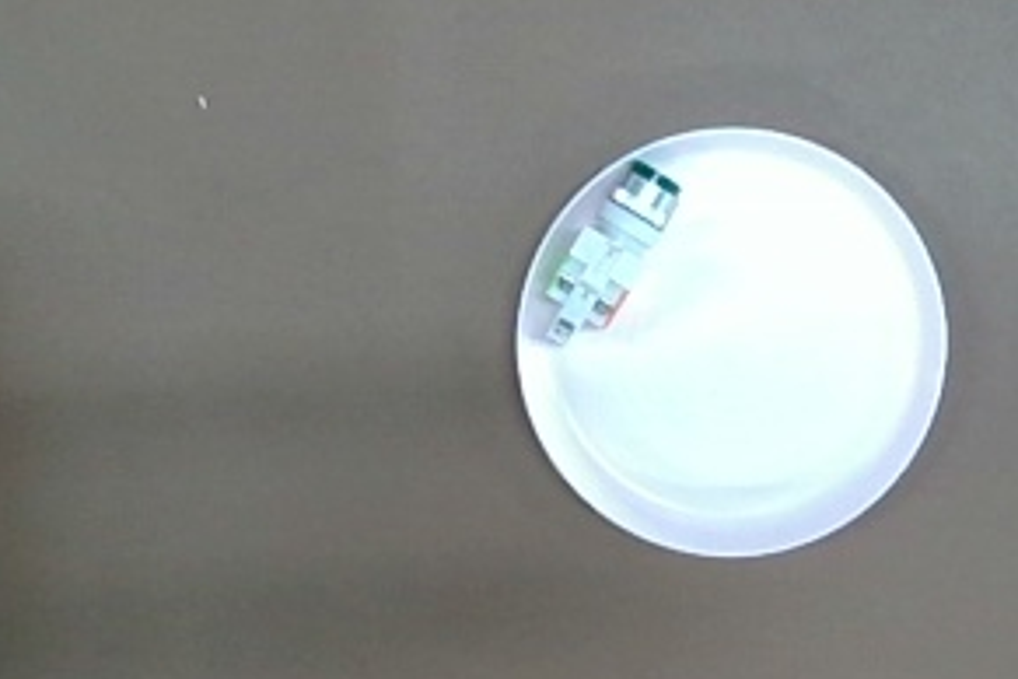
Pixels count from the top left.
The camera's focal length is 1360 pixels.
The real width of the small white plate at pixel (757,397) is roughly 18.3 cm.
